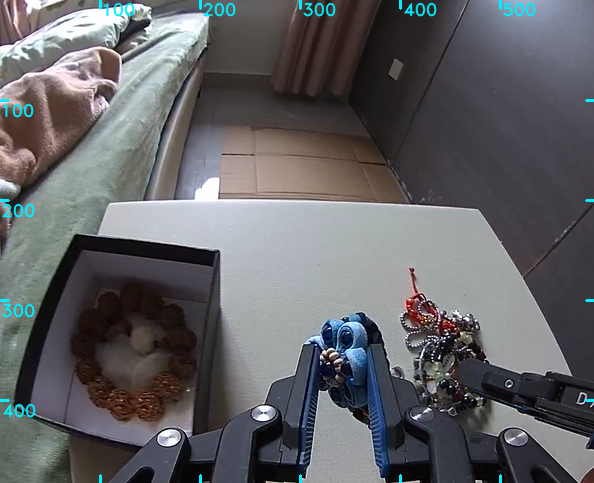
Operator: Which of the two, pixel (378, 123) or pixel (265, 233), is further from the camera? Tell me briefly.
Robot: My answer is pixel (378, 123).
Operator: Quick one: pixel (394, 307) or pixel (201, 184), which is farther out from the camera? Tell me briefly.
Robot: It would be pixel (201, 184).
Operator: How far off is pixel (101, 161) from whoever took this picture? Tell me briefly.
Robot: It's 12.3in away.
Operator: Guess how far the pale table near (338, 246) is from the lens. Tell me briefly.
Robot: Approximately 10.9in.
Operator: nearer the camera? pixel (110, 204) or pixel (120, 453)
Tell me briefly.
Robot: That would be pixel (120, 453).
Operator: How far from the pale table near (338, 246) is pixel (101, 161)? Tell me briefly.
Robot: Close to 11.6in.
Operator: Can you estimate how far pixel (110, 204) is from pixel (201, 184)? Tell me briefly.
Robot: Estimated: 29.4in.
